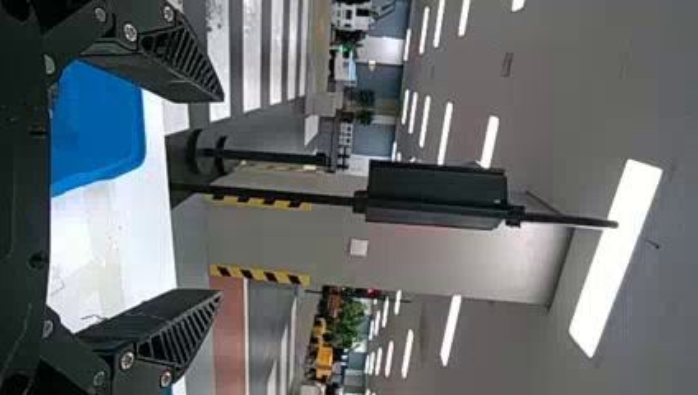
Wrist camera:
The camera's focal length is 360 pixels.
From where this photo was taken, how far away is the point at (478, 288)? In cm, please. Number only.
274
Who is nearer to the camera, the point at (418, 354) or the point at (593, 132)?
point at (593, 132)
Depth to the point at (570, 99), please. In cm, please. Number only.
278
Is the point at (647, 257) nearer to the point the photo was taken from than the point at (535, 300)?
Yes
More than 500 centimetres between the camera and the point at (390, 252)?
No
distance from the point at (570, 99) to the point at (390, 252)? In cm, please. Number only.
186
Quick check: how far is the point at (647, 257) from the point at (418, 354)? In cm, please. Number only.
562
